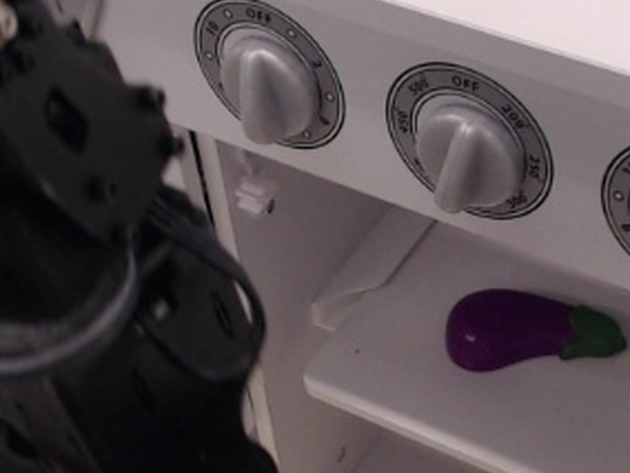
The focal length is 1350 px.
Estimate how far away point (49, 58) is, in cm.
21.9
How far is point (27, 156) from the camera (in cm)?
21.7
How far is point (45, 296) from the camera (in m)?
0.241
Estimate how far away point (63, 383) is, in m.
0.254
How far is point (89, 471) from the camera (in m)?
0.278
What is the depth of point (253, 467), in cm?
27.8
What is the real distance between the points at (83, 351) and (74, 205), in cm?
3.1
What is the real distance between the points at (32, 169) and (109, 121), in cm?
2.4
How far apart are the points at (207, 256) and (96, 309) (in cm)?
3.0
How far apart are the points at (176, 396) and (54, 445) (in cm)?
2.7
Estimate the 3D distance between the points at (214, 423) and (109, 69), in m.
0.080
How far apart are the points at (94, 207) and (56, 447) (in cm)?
6.8
